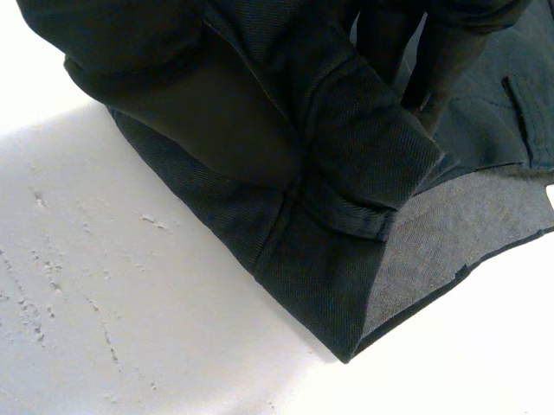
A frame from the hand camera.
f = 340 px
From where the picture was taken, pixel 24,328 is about 0.09 metres away.
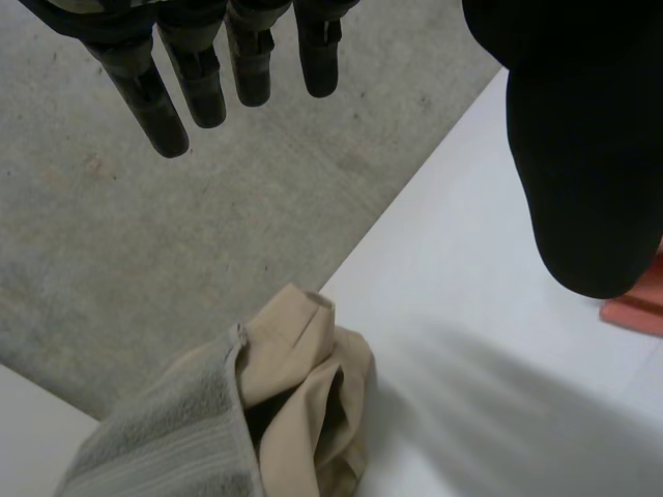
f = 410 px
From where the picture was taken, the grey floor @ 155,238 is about 0.65 metres away.
